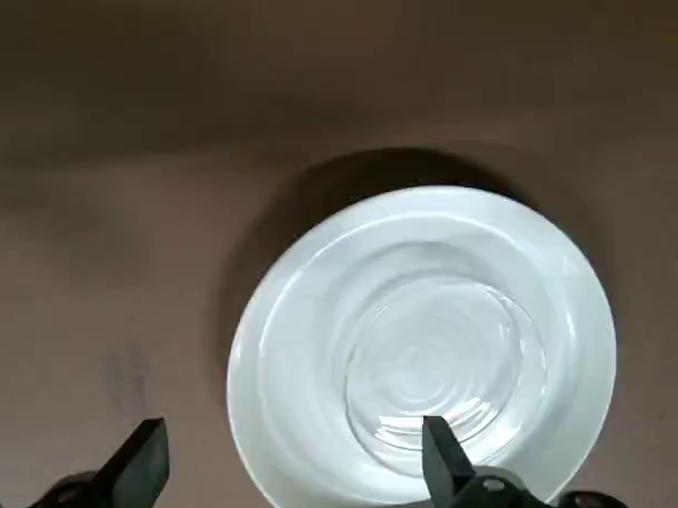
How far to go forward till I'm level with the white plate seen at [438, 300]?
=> 5.5 centimeters
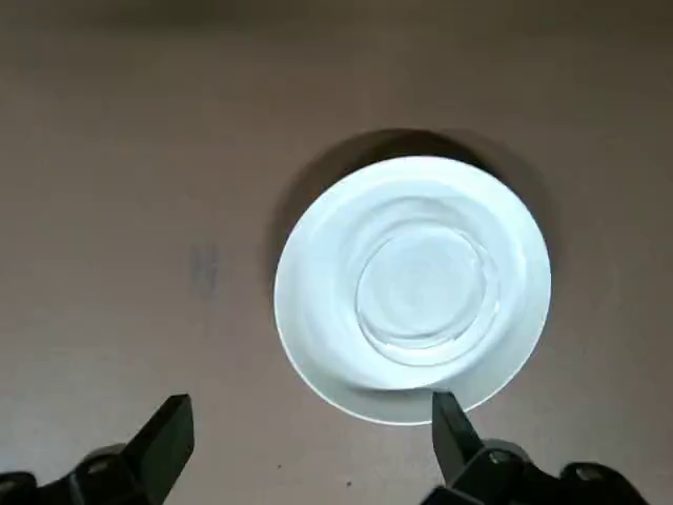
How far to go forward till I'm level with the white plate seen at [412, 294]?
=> 13.0 centimeters
